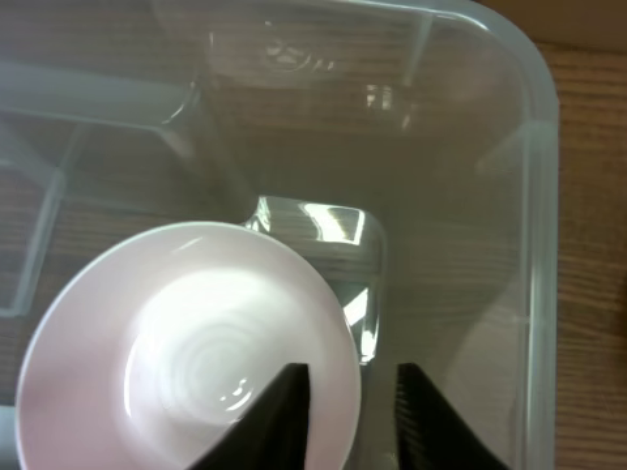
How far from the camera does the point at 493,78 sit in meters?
0.10

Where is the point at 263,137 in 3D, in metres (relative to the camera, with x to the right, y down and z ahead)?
(-0.019, -0.037, 0.162)

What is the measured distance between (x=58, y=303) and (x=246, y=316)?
0.220 ft

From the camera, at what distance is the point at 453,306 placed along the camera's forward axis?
0.710 ft

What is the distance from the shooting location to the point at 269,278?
177 millimetres

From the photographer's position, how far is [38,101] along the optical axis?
13.9cm

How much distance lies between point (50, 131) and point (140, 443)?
122mm

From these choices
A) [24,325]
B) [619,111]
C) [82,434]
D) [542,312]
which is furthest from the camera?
[619,111]

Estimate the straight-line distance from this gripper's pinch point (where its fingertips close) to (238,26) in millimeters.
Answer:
91

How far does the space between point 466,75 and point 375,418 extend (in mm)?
165

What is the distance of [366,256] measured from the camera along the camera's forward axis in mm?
219

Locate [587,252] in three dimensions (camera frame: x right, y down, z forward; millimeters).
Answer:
(151, 10, 221)

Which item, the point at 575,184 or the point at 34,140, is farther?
the point at 575,184

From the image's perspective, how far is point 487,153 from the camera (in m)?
0.11

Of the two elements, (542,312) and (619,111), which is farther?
(619,111)

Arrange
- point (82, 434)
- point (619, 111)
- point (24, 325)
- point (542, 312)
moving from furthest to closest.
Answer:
point (619, 111) > point (24, 325) > point (82, 434) > point (542, 312)

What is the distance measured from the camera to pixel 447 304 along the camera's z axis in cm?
21.7

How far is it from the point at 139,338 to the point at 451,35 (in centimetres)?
16.0

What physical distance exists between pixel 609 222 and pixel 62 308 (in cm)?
26.5

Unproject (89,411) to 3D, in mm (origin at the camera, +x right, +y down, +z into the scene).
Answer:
(-82, 65, 162)

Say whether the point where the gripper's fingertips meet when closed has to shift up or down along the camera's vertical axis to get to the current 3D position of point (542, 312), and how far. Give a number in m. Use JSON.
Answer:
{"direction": "up", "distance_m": 0.018}

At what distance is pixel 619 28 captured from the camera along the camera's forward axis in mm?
233

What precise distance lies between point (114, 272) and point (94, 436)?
2.38 inches

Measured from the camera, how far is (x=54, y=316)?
0.15 m

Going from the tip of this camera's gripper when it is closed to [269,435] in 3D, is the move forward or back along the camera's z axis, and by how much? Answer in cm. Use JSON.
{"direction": "back", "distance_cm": 3.1}

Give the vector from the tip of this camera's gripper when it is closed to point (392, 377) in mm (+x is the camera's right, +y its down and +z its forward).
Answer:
(33, 37, 114)

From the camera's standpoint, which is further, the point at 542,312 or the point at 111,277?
the point at 111,277
